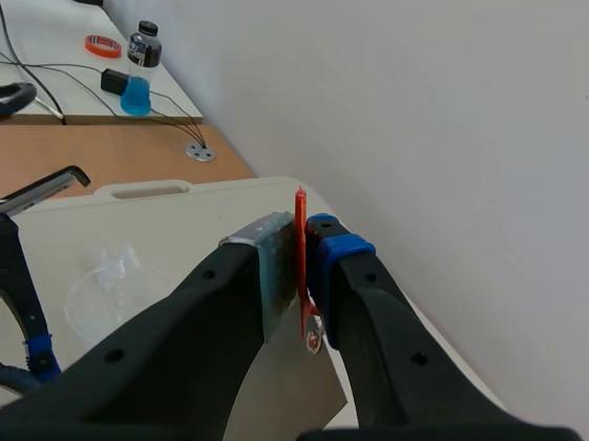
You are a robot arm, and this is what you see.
Swinging the camera right or left would put the blue solution farther from the centre of view. Which is it?
[1] left
[2] right
[2] right
If you read the photo like a line of Hebrew text, does the blue solution come before or after the middle?
[1] after
[2] before
[1] after
